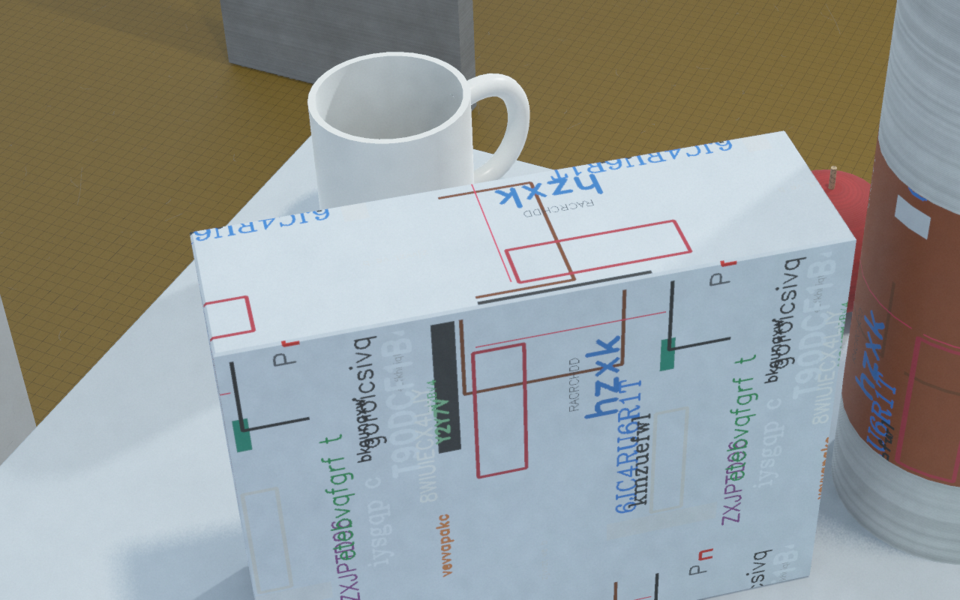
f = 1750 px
which is deeper point x=854, y=218 or the box seen at x=535, y=381
1. the box seen at x=535, y=381 2. point x=854, y=218

2

Please verify whether the lens is less than 1000 mm from point x=325, y=595.
1. No 2. Yes

2

Given point x=644, y=359 and point x=360, y=113, return the one closer to the camera.
1. point x=360, y=113 2. point x=644, y=359

2

What's the camera's distance to point x=252, y=395?
1. 960 mm 2. 514 mm

2

